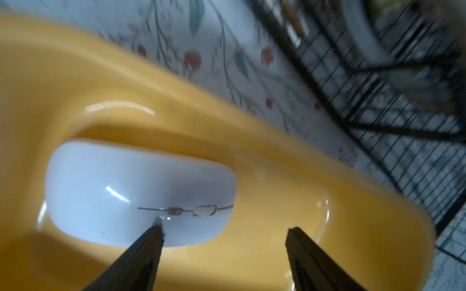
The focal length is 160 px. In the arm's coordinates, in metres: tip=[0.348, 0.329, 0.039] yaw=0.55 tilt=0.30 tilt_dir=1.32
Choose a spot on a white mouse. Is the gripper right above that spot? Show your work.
White mouse: pixel (114, 186)
Where the gripper would land: (225, 226)
Gap right in the image ≈ -0.057 m
Gap up in the image ≈ 0.033 m
Image right, in the arm's axes = (cos(yaw), sin(yaw)) = (cos(0.55), sin(0.55)) = (0.853, 0.523)
Image up, in the arm's axes = (-sin(yaw), cos(yaw)) = (-0.523, 0.853)
Move = gap right × image right + gap up × image up = -0.057 × (0.853, 0.523) + 0.033 × (-0.523, 0.853) = (-0.066, -0.002) m
Target = tip + move = (0.348, 0.329) + (-0.066, -0.002) = (0.282, 0.327) m
Distance to move = √((-0.066)² + (-0.002)²) = 0.066 m
Lined up (within 0.02 m)? 0.066 ≥ 0.02, so no
